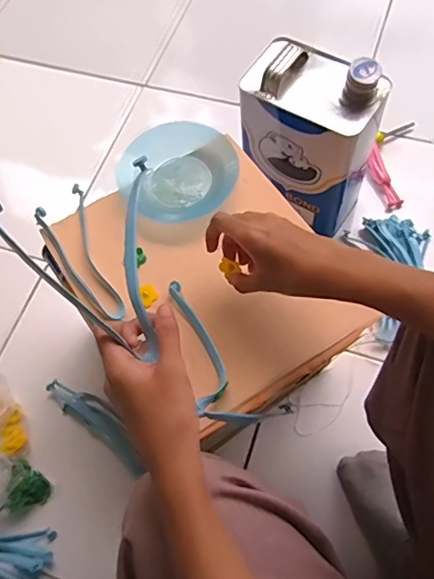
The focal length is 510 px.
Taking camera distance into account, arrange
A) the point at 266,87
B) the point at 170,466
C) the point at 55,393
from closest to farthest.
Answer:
1. the point at 170,466
2. the point at 266,87
3. the point at 55,393

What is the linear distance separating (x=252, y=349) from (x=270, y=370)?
0.03 m

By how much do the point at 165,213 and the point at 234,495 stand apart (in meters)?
0.30

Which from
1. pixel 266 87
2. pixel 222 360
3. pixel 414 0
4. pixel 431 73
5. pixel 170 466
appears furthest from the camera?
pixel 431 73

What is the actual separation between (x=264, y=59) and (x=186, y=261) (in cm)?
29.0

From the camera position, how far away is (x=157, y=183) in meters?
0.56

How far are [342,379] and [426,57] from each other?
0.80m

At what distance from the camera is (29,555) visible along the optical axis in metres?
0.62

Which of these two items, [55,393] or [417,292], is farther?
[55,393]

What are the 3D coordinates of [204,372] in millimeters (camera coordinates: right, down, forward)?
(-12, 80, 493)

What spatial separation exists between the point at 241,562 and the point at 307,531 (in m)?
0.10

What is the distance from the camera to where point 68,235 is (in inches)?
21.32

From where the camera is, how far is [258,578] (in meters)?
0.35

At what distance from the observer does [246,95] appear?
24.89 inches

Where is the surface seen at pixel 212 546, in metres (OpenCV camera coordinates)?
(-0.003, 0.160, 0.320)

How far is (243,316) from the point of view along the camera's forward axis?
48.3 centimetres

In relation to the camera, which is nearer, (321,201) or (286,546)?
(286,546)

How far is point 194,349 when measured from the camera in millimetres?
502

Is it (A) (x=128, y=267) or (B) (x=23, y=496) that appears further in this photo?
(B) (x=23, y=496)

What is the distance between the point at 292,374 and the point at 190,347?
10.3 cm

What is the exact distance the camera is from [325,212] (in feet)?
2.44

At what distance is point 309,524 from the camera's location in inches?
16.12

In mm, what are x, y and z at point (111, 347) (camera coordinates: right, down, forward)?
(-75, 41, 361)
